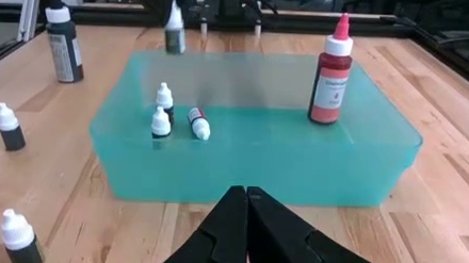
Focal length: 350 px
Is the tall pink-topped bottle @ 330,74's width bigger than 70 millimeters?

no

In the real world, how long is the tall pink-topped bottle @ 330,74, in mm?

It's 119 millimeters long.

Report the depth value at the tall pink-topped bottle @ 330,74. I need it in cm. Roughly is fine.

That's 37 centimeters.

